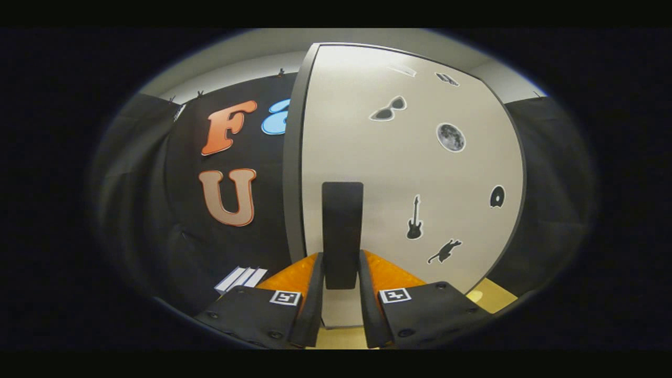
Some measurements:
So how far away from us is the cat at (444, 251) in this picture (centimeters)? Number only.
17.4
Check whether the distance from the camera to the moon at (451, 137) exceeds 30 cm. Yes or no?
no
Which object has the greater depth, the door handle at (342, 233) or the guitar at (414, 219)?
guitar
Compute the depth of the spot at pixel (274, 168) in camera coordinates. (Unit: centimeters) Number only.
62.0
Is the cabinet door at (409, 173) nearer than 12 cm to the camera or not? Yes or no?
no
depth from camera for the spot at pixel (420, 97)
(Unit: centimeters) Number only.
16.2
